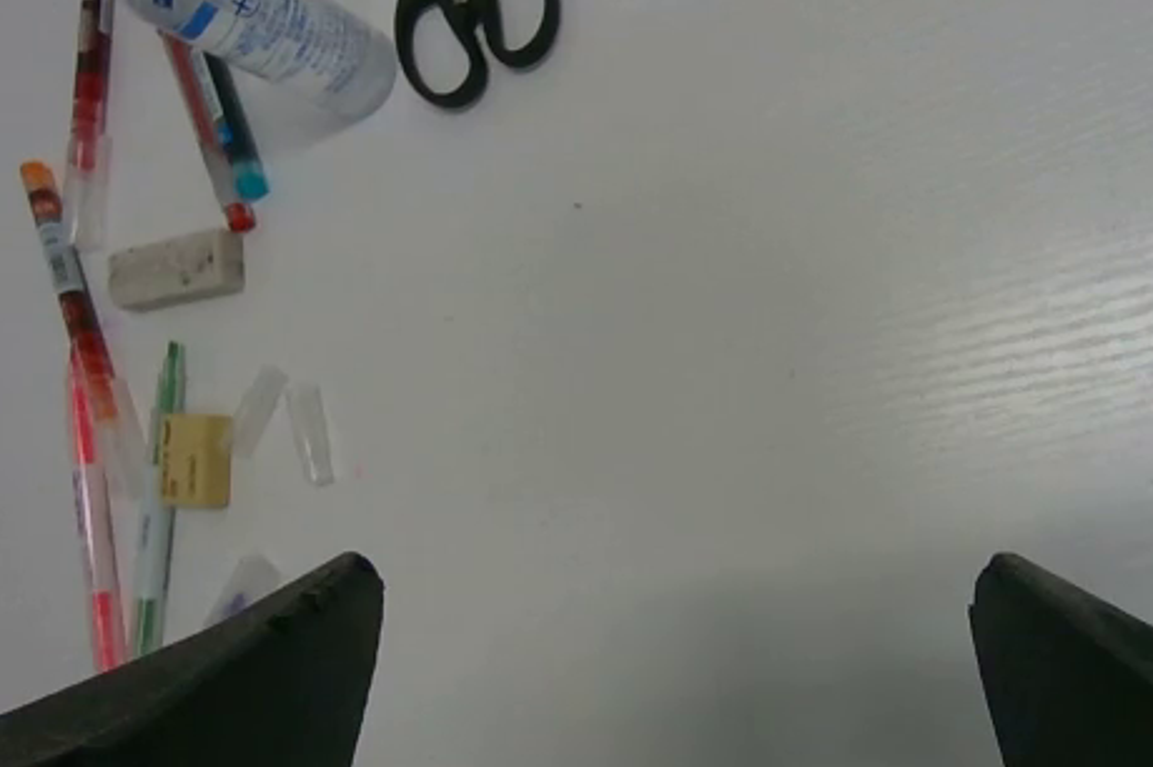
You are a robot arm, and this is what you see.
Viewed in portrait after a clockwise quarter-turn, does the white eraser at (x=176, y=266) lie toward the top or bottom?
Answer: top
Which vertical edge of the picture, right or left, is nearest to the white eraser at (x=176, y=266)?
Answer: left
